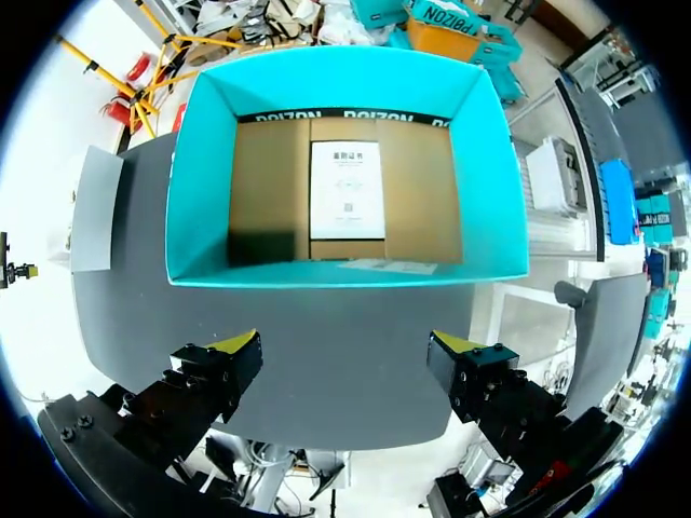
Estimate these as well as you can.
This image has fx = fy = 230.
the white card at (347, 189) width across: 4.4 inches
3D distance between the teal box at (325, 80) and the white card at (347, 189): 6.9 inches
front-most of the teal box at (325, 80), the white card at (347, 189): the teal box
